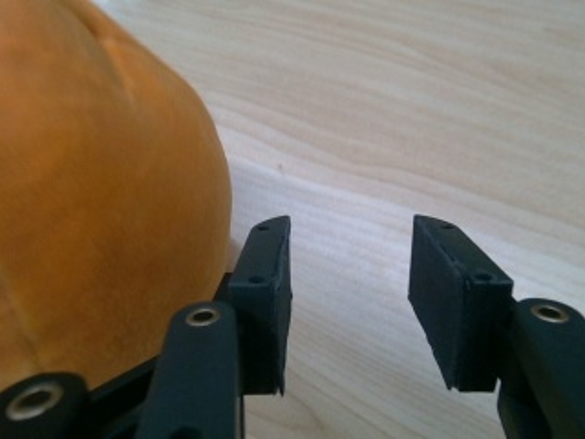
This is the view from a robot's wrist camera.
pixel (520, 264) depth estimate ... 6.8 in
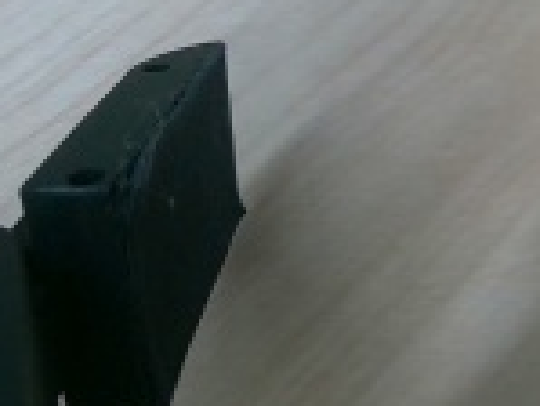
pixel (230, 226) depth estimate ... 4.4 in
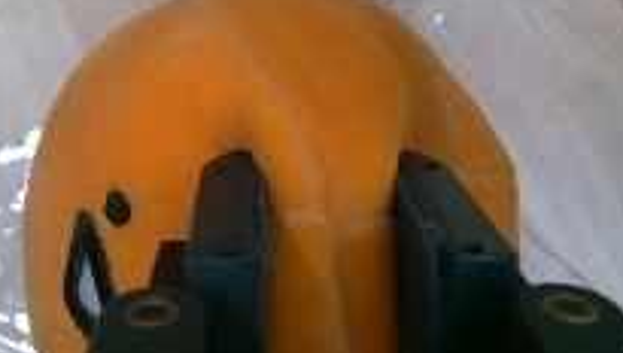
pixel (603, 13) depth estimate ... 10.0 in
